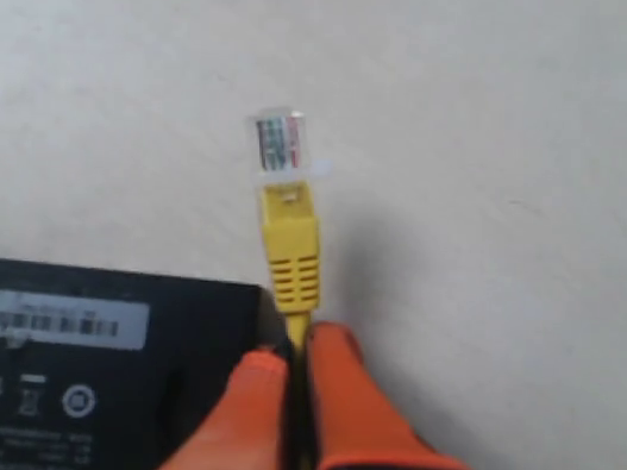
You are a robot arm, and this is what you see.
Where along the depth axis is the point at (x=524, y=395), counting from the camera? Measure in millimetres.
I'd say 146 mm.
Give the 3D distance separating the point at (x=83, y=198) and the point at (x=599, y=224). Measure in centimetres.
Around 13.0 cm, point to point.
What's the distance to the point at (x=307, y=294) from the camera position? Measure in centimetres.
Close to 11.2 cm.
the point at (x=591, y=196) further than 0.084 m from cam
yep
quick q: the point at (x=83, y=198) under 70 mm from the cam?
nope
